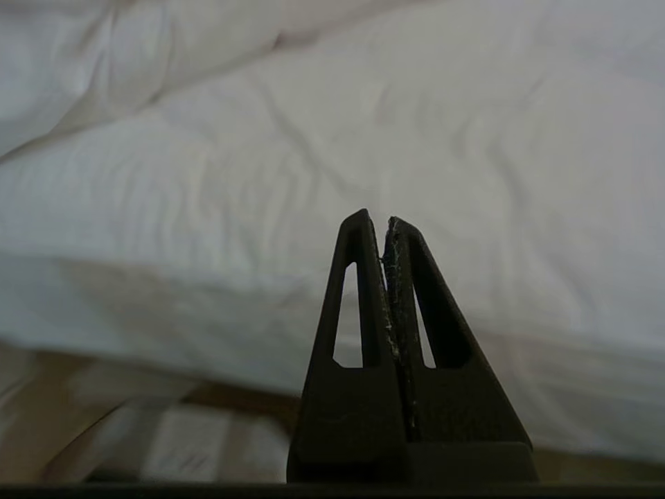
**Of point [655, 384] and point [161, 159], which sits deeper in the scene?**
Point [161, 159]

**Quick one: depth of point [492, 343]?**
36.6 centimetres

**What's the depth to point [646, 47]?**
45.7 centimetres

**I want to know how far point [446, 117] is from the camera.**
44.4 centimetres

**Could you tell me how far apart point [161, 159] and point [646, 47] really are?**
52.2 centimetres

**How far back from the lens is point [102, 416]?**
93.1 centimetres

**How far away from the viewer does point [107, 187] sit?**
46.7 centimetres

